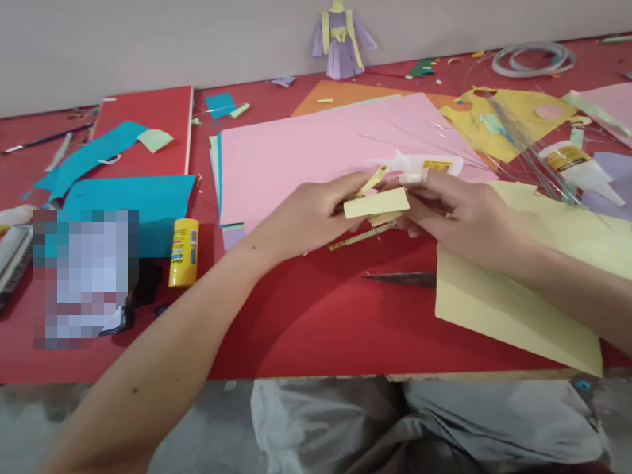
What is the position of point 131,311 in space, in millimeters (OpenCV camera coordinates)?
(-168, 90, 245)

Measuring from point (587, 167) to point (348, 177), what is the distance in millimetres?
251

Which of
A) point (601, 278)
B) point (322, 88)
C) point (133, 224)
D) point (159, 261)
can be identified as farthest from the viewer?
point (322, 88)

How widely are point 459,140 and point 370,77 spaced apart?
21.0cm

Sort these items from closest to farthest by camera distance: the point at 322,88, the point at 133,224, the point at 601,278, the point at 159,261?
the point at 601,278
the point at 133,224
the point at 159,261
the point at 322,88

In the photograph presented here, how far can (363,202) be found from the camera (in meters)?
0.186

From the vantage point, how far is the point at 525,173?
26.6 cm

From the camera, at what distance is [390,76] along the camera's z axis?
35.9 centimetres

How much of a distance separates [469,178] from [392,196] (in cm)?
16.0

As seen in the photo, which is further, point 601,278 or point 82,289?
point 82,289

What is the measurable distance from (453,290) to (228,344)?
216 mm

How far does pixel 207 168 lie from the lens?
0.343m

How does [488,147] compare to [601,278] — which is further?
[488,147]

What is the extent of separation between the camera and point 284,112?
35.9 centimetres

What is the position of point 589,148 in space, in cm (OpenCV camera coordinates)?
(31.6, -13.6, 26.5)

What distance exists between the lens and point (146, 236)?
1.027 ft

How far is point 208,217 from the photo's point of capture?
0.312 meters

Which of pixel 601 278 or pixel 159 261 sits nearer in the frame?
pixel 601 278

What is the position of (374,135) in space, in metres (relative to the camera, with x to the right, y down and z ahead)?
(0.078, -0.180, 0.315)

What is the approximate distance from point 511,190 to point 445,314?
0.187 meters

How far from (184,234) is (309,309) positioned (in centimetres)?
17.4

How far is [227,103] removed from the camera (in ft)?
1.277

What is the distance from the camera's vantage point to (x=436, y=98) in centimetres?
32.5
